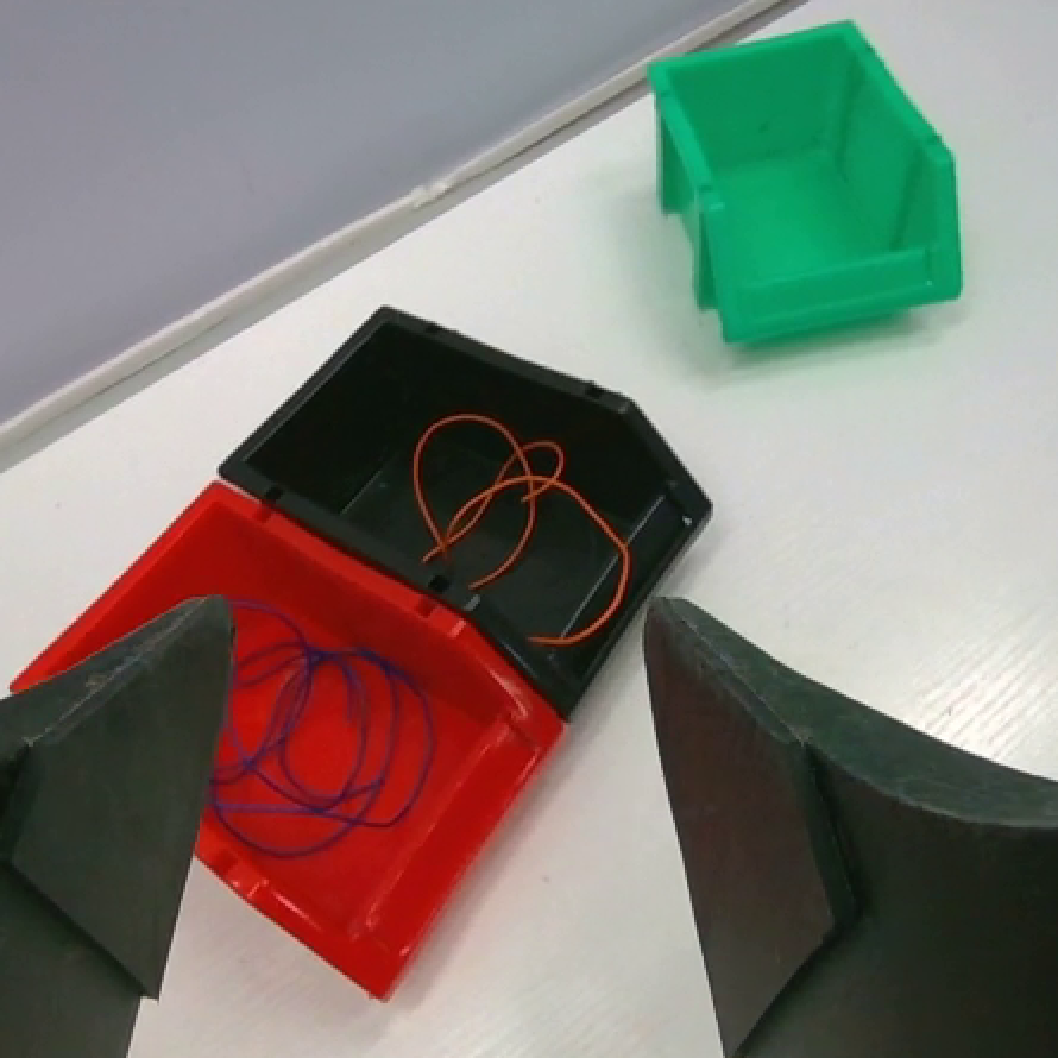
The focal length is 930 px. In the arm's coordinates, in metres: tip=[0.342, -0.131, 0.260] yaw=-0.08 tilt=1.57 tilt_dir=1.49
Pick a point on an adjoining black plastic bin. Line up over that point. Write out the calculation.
Adjoining black plastic bin: at (331, 462)
Going straight down, the gripper lands at: (593, 972)
Error right in the image ≈ -0.103 m
Error up in the image ≈ 0.221 m
Image right, in the arm's axes = (cos(yaw), sin(yaw)) = (cos(-0.08), sin(-0.08)) = (0.997, -0.080)
Image up, in the arm's axes = (-sin(yaw), cos(yaw)) = (0.080, 0.997)
Move = error right × image right + error up × image up = -0.103 × (0.997, -0.080) + 0.221 × (0.080, 0.997) = (-0.085, 0.229) m
Goal = tip + move = (0.342, -0.131) + (-0.085, 0.229) = (0.257, 0.098) m
Length of the move = √((-0.085)² + 0.229²) = 0.244 m
Lined up before moving (within 0.02 m)? 0.244 ≥ 0.02, so no
